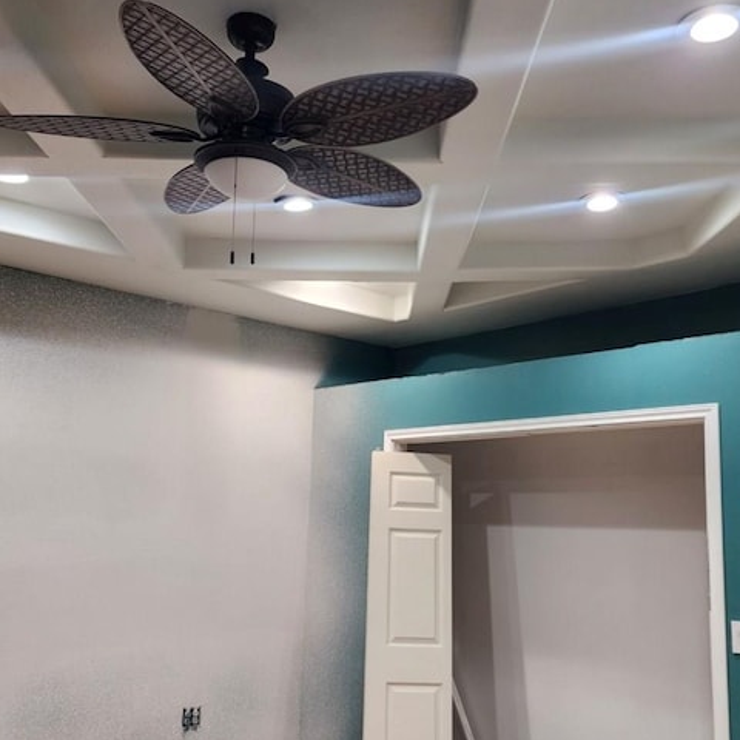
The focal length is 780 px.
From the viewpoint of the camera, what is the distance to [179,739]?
409cm

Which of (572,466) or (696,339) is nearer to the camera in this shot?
(696,339)

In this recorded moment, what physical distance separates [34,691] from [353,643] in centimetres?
163

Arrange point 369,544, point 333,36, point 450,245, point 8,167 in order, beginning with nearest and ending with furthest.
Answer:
point 333,36 < point 8,167 < point 450,245 < point 369,544

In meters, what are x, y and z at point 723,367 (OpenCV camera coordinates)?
(1.37, -0.01, 2.98)

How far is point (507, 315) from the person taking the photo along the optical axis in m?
4.52

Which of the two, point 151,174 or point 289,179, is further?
point 151,174

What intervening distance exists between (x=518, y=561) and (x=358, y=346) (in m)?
1.75

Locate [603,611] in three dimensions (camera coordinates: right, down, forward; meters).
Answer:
(1.24, 1.28, 4.07)

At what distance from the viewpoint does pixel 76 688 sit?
3768mm

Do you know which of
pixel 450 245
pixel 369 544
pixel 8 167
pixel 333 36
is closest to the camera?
pixel 333 36

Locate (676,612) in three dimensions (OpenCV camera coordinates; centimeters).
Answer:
(152, 121, 379)

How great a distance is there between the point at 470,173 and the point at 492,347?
91.6 inches

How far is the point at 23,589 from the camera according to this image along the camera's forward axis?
12.0 ft

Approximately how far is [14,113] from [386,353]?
3.33 metres

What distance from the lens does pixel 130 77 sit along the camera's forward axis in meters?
2.32

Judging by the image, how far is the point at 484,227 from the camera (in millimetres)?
3445

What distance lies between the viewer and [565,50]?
2.05 metres

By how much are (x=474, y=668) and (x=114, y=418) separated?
99.3 inches

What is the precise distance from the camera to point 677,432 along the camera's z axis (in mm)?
3892

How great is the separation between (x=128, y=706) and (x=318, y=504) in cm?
150

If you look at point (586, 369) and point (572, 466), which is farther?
point (572, 466)

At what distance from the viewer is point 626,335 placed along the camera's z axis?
13.7ft
